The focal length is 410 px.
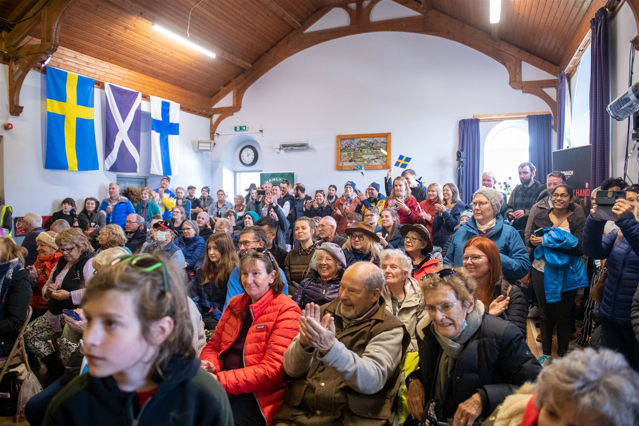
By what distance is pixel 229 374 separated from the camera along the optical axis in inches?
71.4

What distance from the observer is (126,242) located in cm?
482

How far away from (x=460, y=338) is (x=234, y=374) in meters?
0.97

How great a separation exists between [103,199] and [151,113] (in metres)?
2.17

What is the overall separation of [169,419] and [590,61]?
247 inches

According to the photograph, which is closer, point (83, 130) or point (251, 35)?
point (83, 130)

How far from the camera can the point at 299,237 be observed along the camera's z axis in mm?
3602

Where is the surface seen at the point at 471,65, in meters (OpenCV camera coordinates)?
(3.18, -3.09, 8.66)

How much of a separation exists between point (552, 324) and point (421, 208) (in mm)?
1833

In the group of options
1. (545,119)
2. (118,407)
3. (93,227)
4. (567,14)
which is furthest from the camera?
(545,119)

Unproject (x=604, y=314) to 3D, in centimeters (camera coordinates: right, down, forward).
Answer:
(160, 57, 232)

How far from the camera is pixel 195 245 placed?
14.7 ft

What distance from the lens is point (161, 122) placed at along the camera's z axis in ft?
29.8

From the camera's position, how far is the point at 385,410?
5.61ft

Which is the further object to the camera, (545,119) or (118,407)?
(545,119)

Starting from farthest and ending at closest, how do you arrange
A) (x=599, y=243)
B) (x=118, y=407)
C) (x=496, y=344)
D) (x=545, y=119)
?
(x=545, y=119) > (x=599, y=243) > (x=496, y=344) > (x=118, y=407)

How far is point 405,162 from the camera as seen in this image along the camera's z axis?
838 cm

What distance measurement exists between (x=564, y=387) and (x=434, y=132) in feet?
28.2

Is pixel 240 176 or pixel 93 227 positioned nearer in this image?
pixel 93 227

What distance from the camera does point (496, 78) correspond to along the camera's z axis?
855cm

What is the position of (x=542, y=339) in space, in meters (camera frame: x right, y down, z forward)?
(1.78, 1.00, 3.29)

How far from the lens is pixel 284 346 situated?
188 centimetres

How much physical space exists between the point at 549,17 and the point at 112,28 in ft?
23.5
